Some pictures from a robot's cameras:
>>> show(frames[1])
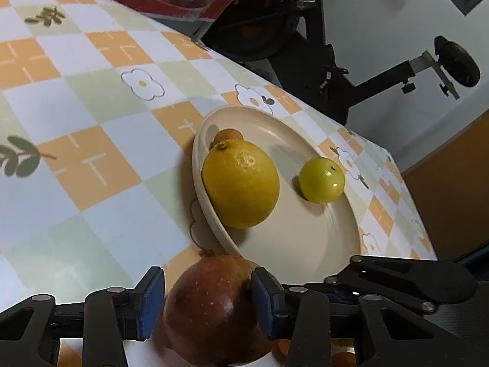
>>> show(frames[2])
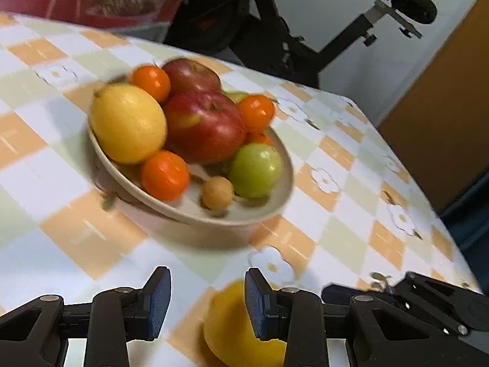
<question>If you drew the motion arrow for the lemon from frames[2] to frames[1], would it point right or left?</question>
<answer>Right.</answer>
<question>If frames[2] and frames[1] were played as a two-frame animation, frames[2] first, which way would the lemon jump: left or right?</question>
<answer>Right.</answer>
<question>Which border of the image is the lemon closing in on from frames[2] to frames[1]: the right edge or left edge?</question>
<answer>Right edge.</answer>
